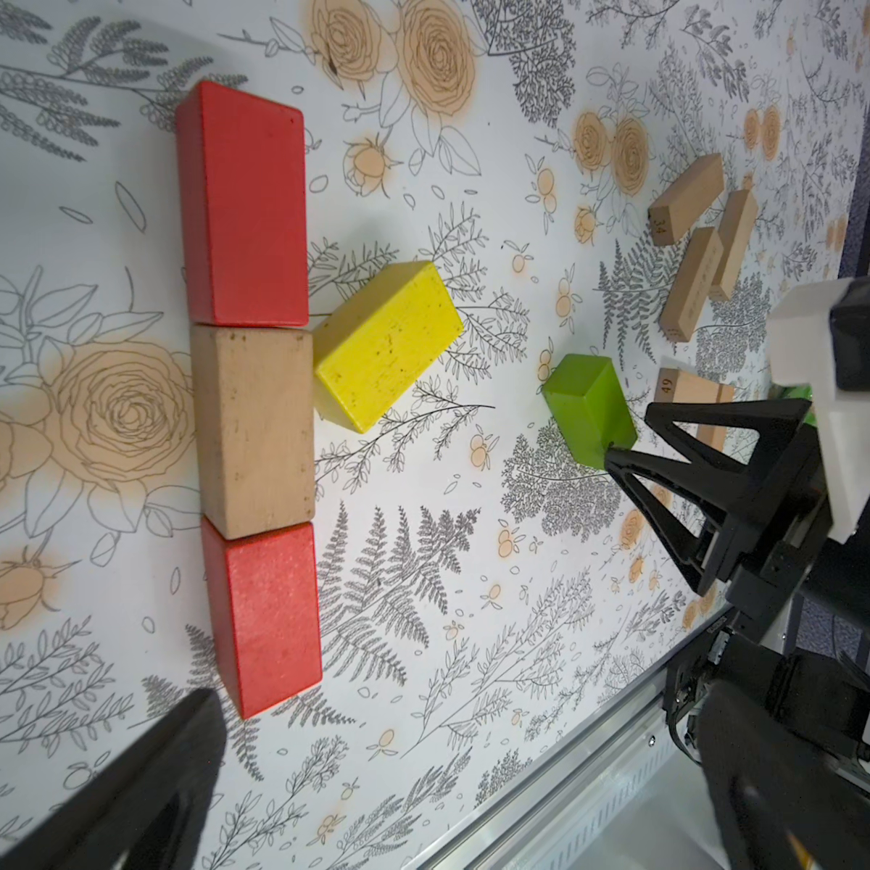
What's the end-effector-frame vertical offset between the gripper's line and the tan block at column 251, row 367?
3.9 cm up
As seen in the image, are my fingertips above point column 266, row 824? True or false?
True
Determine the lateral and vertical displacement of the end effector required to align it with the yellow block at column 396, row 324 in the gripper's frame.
2.0 cm left, then 4.2 cm up
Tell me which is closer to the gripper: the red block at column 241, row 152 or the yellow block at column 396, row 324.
The yellow block
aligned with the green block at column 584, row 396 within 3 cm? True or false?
False
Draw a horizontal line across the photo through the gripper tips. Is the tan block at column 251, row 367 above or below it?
Above
